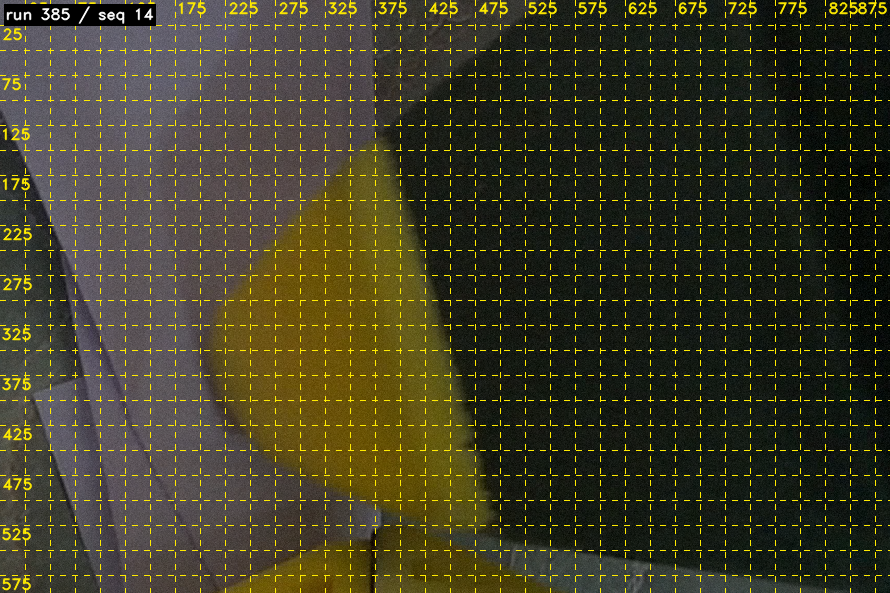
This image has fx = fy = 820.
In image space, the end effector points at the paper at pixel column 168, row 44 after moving up.
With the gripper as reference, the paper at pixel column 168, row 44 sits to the left.
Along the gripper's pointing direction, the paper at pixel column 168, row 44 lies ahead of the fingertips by 1.7 inches.
